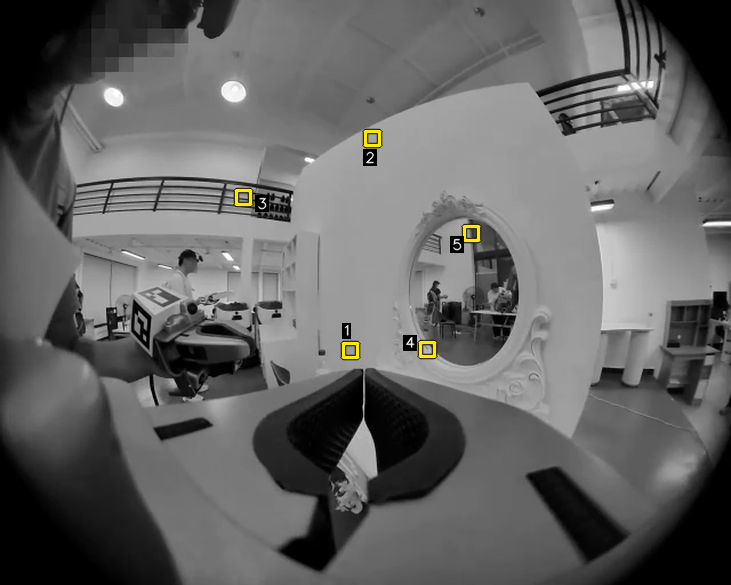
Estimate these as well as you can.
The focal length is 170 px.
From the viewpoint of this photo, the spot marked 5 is 55.5 cm away.
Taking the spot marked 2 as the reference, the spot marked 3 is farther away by 213.3 cm.
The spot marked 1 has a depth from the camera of 124.7 cm.
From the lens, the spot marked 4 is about 70.9 cm away.
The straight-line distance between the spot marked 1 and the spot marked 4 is 69.2 cm.
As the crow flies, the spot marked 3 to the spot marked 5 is 453.6 cm.
